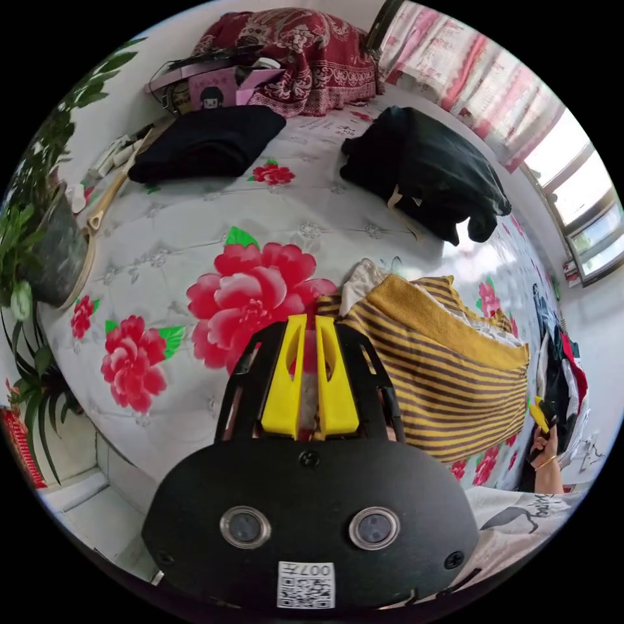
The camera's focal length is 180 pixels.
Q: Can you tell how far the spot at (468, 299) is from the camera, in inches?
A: approx. 15.1 in
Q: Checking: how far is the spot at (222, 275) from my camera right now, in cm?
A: approx. 26.6 cm
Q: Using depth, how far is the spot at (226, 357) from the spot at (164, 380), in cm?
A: approx. 11.2 cm
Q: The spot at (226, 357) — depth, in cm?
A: approx. 24.2 cm
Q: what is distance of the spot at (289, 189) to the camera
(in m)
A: approx. 0.339 m
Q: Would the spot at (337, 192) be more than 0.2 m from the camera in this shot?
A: yep
